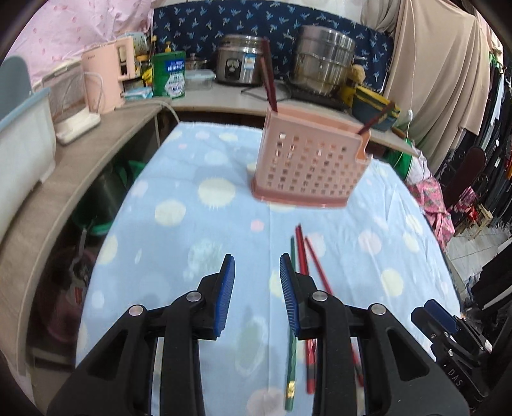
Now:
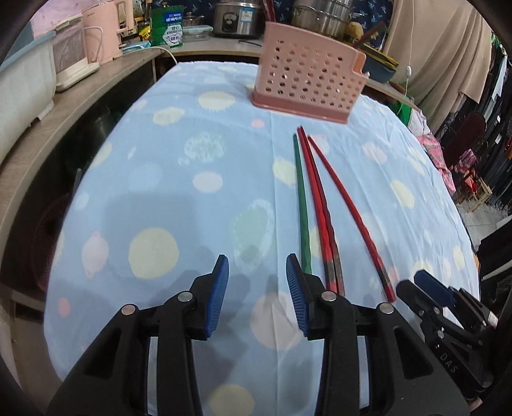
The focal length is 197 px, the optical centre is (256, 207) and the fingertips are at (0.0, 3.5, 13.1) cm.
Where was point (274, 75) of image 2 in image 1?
[275, 170]
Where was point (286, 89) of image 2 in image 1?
[286, 183]
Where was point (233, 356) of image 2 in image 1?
out of view
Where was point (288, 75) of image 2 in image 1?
[289, 170]
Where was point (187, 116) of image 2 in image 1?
[188, 219]
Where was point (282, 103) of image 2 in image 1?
[282, 196]
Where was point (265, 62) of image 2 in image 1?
[266, 156]
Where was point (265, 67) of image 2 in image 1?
[266, 161]
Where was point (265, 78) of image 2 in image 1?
[266, 173]
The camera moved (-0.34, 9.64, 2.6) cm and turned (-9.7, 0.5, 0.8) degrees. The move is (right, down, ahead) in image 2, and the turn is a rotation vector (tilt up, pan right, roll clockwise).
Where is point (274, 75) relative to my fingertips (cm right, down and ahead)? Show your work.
Match in image 1: (275, 170)
Lens distortion: too large to triangulate
Depth by eye ≈ 24.8 cm
Right of the camera ≈ 2.6 cm
Down from the camera ≈ -20.0 cm
From the fingertips = (right, down, depth) - fingertips = (2.6, -20.0, 24.8) - (0.0, 3.5, 13.1) = (2.6, -23.5, 11.7) cm
Between the fingers? no
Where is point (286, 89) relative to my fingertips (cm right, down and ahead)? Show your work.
Match in image 1: (286, 183)
Lens distortion: too large to triangulate
Depth by eye ≈ 26.5 cm
Right of the camera ≈ 4.6 cm
Down from the camera ≈ -18.4 cm
From the fingertips = (right, down, depth) - fingertips = (4.6, -18.4, 26.5) - (0.0, 3.5, 13.1) = (4.6, -21.9, 13.4) cm
Between the fingers? no
